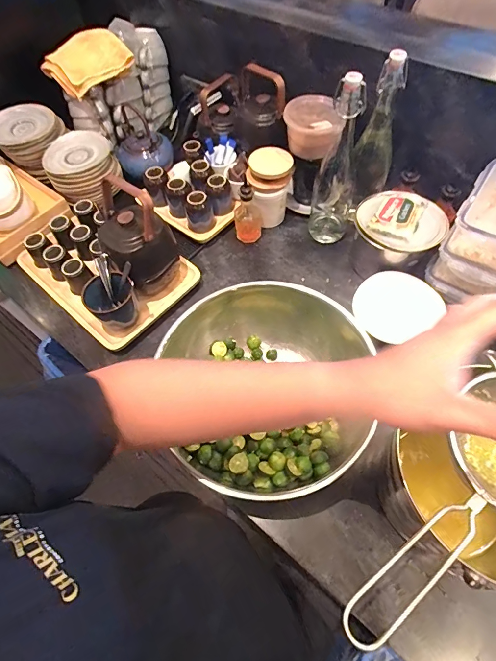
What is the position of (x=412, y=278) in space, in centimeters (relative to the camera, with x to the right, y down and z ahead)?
(30.3, -9.5, 66.5)

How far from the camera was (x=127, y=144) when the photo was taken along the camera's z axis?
850 millimetres

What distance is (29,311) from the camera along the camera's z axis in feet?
2.47

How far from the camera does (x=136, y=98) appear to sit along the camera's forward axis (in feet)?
2.90

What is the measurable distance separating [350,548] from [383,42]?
0.81 meters

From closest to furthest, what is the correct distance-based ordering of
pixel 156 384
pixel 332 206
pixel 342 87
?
pixel 156 384
pixel 342 87
pixel 332 206

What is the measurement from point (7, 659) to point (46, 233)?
79.0cm

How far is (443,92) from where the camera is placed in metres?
0.58

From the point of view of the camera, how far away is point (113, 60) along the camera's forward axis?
782 millimetres

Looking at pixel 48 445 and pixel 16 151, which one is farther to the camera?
pixel 16 151

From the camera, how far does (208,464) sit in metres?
0.50

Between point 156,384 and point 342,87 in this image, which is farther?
point 342,87

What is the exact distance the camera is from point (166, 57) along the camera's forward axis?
870 millimetres

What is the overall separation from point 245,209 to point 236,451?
0.50m

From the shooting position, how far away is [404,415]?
259 millimetres

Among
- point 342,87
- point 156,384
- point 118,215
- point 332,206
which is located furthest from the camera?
point 332,206

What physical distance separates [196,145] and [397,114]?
1.404 feet

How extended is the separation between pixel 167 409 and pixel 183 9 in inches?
36.50

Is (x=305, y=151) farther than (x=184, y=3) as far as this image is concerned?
No

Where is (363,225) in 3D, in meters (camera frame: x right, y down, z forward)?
(0.209, -0.188, 0.650)

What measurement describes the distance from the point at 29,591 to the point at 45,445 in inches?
3.78

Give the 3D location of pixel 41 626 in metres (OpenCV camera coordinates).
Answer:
(-0.107, 0.154, 0.188)

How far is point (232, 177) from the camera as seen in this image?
2.688 feet
